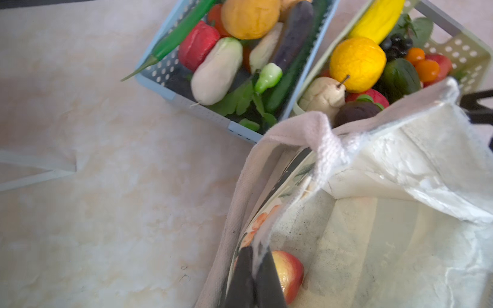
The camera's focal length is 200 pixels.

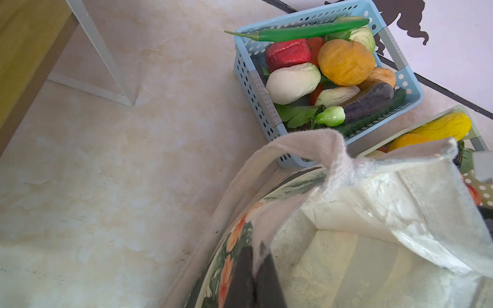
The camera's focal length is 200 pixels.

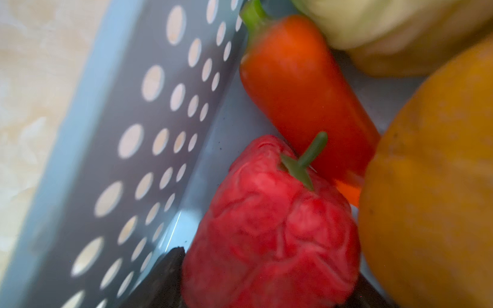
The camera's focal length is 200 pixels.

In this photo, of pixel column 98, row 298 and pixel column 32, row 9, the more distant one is pixel column 32, row 9.
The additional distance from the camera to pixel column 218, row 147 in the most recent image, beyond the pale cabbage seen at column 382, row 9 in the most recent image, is fifty-eight millimetres.
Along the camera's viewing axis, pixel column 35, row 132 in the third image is one hundred twenty-two millimetres out.
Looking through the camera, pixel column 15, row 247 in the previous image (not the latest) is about two hundred fifty millimetres away.
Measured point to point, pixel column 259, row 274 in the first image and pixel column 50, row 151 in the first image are four hundred millimetres apart.
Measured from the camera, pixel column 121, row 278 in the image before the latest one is two hundred sixty-eight millimetres away.
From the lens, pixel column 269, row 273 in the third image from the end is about seventy-two millimetres away.
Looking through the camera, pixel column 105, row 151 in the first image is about three hundred twenty-eight millimetres away.
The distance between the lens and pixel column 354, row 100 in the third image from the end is two hundred ninety millimetres.
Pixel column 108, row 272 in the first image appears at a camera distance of three hundred two millimetres.
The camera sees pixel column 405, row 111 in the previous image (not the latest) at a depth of three hundred thirty-one millimetres.
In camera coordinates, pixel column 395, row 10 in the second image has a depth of three hundred ninety-nine millimetres.
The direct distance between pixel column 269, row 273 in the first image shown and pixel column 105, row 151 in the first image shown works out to three hundred forty-eight millimetres.
